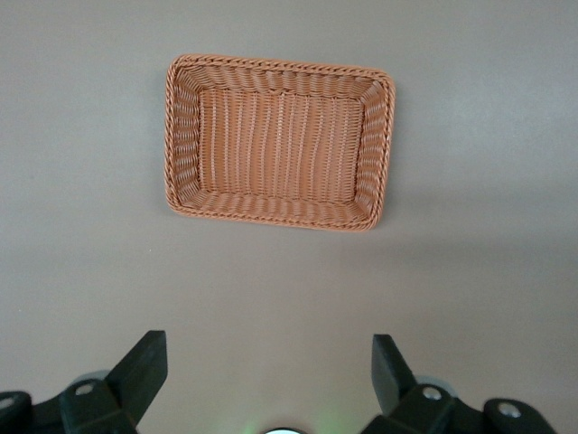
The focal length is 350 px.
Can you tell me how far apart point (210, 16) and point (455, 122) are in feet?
1.432

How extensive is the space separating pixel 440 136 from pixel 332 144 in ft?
0.589

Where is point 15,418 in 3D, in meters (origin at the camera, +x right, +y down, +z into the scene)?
(-0.076, 0.054, 0.096)

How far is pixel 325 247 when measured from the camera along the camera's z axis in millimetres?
623

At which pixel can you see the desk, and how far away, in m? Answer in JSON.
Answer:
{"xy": [470, 299], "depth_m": 0.628}

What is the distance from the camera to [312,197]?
23.89 inches

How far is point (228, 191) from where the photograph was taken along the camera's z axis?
0.611 meters

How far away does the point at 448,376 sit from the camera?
656 mm

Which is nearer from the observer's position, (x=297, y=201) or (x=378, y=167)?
(x=378, y=167)

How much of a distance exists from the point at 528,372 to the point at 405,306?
0.880ft

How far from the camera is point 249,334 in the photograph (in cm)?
65.9

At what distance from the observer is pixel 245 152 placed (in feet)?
1.957

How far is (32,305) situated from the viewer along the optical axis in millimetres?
666

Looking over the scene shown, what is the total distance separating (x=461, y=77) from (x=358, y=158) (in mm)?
209

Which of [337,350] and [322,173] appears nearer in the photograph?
[322,173]

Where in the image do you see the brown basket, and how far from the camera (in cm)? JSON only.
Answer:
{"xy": [181, 146], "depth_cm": 56.8}

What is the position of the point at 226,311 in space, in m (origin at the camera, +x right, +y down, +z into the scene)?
(-0.122, 0.169, 0.653)

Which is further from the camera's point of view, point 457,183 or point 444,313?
point 444,313

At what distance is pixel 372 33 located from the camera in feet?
1.829
